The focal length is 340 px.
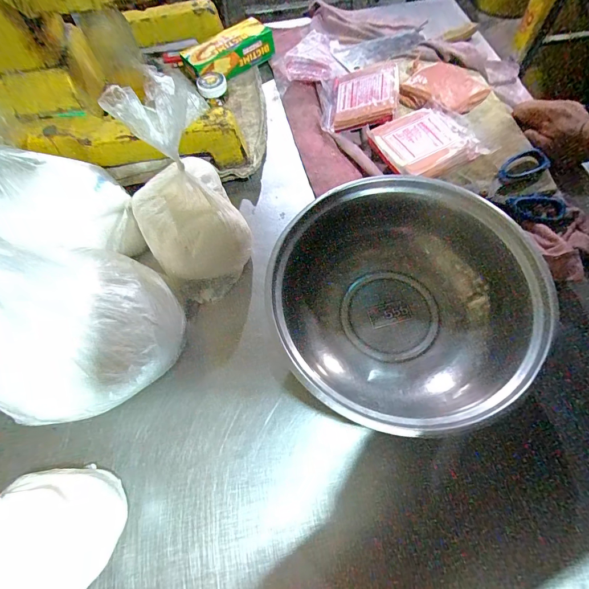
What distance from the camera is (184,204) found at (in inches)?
15.69

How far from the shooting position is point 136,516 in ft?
1.140

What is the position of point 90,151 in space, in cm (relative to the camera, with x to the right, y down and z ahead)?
(-28.6, -20.1, 48.0)

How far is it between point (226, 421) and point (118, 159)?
396 mm

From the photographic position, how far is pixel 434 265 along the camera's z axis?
0.430m

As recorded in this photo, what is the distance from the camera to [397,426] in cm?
29.6

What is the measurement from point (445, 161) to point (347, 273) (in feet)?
0.696

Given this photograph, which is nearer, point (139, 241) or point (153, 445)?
point (153, 445)

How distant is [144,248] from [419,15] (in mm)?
741

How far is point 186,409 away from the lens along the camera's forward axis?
387mm

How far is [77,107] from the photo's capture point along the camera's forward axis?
0.482m

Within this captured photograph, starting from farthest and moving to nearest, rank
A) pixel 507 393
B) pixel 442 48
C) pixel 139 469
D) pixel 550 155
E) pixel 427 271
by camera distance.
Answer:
pixel 442 48
pixel 550 155
pixel 427 271
pixel 139 469
pixel 507 393

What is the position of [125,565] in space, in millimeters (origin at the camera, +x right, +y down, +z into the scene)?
(-161, 259, 327)

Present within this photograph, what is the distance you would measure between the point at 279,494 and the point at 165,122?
39.0 centimetres

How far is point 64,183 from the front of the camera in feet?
1.350

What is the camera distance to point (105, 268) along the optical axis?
0.326 meters

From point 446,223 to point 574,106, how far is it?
11.42 inches

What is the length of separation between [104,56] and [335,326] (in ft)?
1.695

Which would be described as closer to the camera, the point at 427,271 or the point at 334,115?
the point at 427,271

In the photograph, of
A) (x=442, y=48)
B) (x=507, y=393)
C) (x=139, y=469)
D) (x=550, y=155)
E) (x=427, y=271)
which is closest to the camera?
(x=507, y=393)

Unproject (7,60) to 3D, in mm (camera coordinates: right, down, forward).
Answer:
(-381, -311, 454)

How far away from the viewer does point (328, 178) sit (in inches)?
20.64

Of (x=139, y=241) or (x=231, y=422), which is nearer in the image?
(x=231, y=422)
